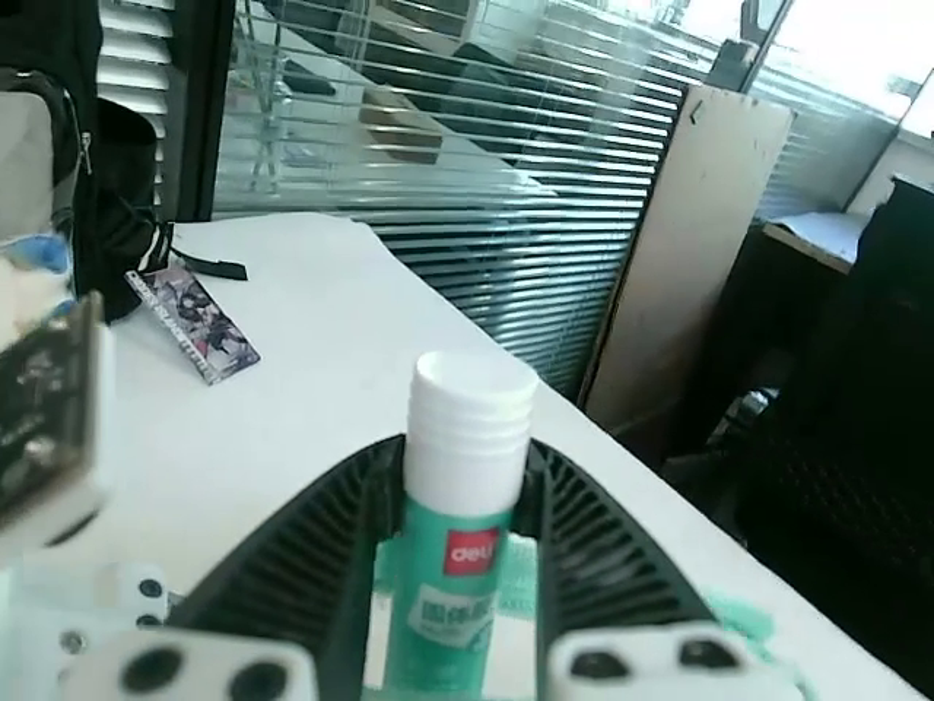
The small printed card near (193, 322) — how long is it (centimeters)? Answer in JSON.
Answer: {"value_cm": 9.2}
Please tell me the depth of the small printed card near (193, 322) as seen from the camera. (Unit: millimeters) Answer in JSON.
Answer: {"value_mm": 478}
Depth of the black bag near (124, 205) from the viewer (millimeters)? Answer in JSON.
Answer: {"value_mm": 434}
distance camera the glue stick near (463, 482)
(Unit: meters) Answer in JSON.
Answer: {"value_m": 0.121}
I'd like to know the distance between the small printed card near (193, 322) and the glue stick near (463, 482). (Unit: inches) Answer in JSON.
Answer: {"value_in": 16.3}
